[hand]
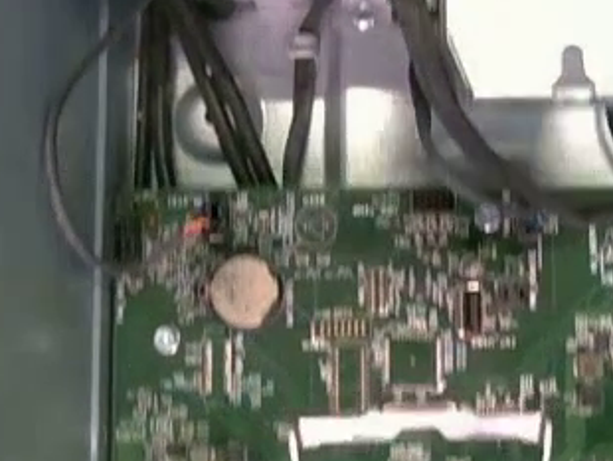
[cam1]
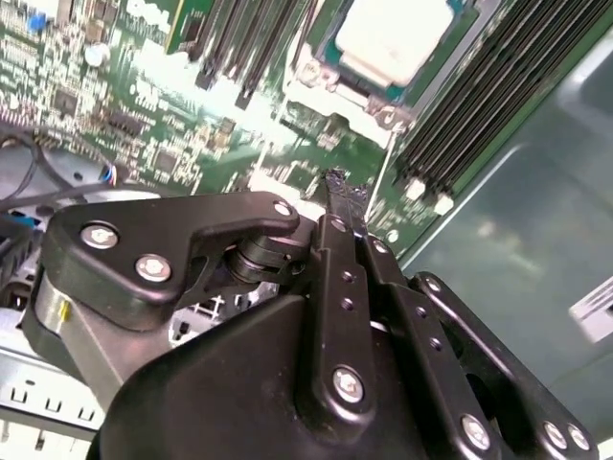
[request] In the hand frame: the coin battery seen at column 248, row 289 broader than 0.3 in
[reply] Yes
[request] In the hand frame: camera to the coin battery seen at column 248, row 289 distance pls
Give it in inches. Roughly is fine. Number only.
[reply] 9
